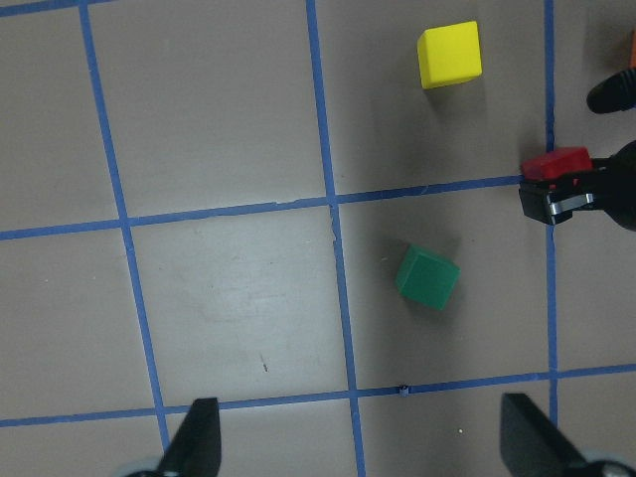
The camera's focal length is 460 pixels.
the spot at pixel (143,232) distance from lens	0.52 meters
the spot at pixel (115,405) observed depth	0.57 meters
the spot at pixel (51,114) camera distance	0.50 meters
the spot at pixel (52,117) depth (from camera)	0.50 meters
